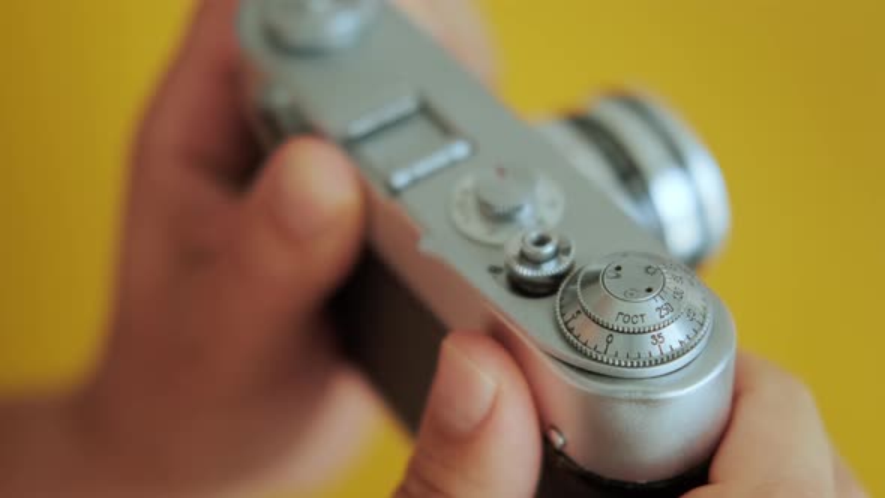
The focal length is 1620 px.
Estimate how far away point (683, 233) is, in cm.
30.6
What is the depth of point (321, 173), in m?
0.282
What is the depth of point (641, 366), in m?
0.238
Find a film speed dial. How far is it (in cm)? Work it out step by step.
Position in the image: (635, 314)
Endpoints: (557, 306), (711, 321)
Span in the image = √((711 − 557)² + (321 − 306)²) = 155 px
Actual span ≈ 2.3 cm
Depth = focal length × actual span ÷ span in the image = 1620 × 2.3 ÷ 155 = 24.0 cm
